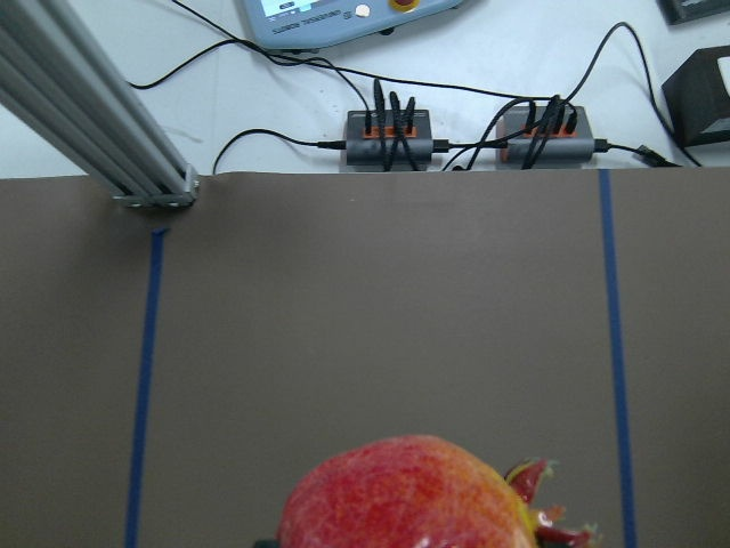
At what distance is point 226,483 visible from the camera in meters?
0.425

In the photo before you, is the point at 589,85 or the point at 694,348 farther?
the point at 589,85

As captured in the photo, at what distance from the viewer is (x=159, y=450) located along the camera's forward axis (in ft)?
1.417

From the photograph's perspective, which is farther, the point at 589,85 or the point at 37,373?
the point at 589,85

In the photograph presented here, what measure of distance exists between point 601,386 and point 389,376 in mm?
176

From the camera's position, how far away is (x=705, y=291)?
45.0cm

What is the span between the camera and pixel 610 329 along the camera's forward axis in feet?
1.462

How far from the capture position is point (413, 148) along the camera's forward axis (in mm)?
545

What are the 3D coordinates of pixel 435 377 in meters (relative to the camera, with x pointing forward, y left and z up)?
(0.440, -0.058, -0.088)

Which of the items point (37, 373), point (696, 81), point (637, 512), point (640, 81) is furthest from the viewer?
point (640, 81)

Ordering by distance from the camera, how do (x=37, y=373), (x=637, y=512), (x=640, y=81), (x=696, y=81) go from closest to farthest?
1. (x=637, y=512)
2. (x=37, y=373)
3. (x=696, y=81)
4. (x=640, y=81)

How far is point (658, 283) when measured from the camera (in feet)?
1.485

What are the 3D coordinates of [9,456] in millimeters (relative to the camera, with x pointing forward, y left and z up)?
(434, 295, -153)

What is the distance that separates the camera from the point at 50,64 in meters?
0.294

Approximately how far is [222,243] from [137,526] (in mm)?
241

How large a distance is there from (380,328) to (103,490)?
0.856 feet

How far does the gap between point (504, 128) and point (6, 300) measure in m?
0.511

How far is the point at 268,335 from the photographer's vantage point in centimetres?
45.0

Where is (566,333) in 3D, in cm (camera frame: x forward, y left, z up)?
(44.5, -17.0, -5.2)

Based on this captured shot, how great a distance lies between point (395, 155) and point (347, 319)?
0.192 m

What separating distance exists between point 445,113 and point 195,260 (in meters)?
0.313

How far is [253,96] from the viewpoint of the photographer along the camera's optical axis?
590mm
